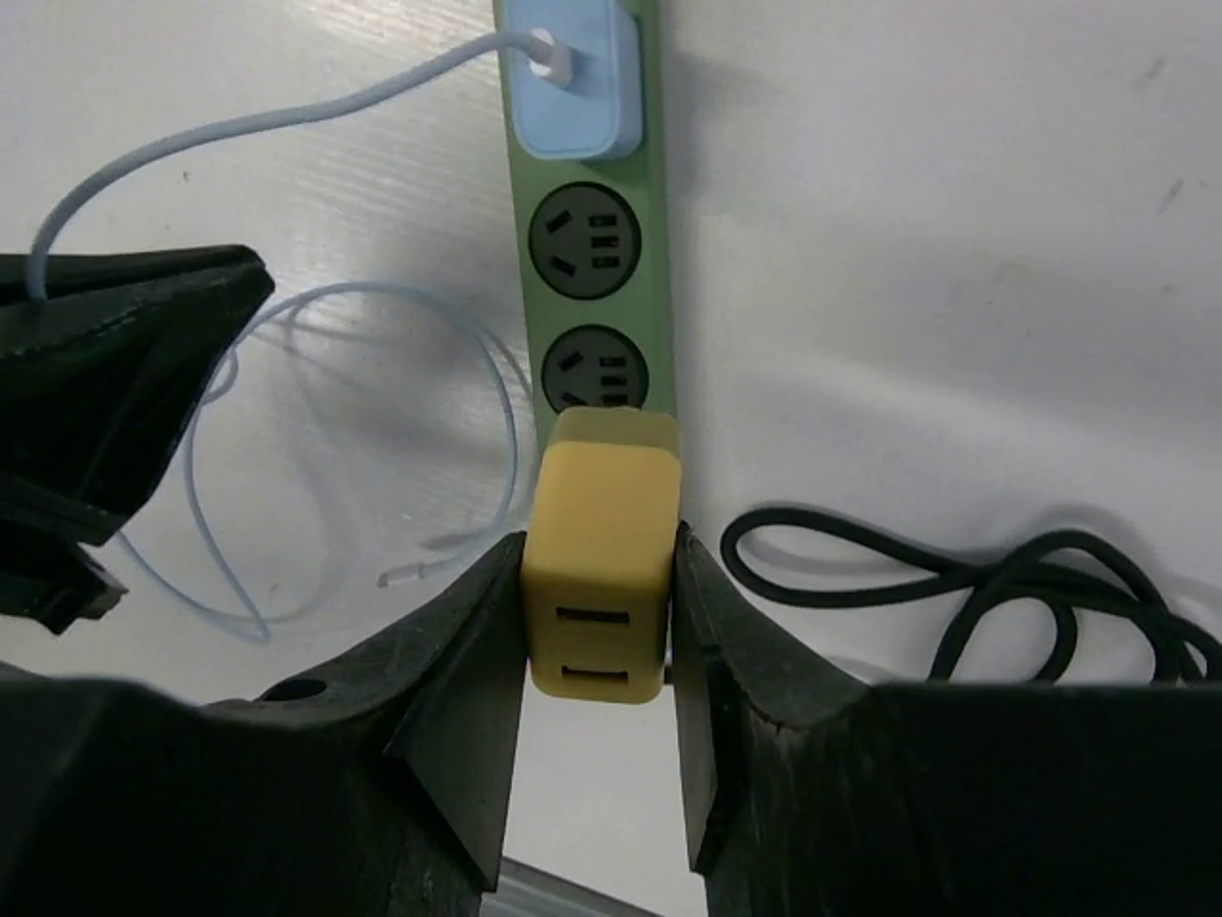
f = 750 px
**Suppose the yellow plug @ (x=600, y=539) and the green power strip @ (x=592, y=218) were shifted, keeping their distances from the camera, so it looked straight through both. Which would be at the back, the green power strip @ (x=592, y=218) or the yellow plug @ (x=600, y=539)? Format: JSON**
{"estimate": "the green power strip"}

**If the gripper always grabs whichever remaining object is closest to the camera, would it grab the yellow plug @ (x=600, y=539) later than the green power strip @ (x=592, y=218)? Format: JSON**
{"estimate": "no"}

